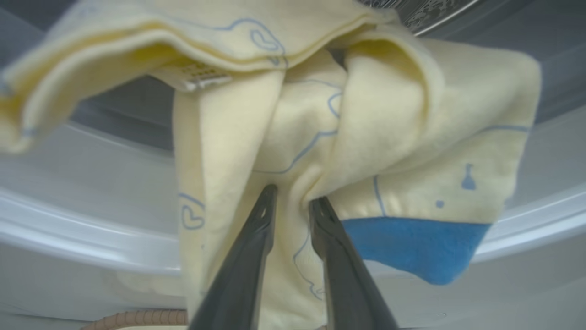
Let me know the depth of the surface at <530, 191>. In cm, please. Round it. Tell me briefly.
About 12 centimetres from the camera.
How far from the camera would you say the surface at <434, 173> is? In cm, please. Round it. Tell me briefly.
Maybe 9 centimetres.
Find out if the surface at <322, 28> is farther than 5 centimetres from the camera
Yes.
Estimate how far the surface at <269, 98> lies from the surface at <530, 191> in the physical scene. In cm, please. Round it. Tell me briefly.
Looks like 15 centimetres.
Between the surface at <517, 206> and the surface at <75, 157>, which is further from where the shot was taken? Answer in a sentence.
The surface at <517, 206> is deeper.
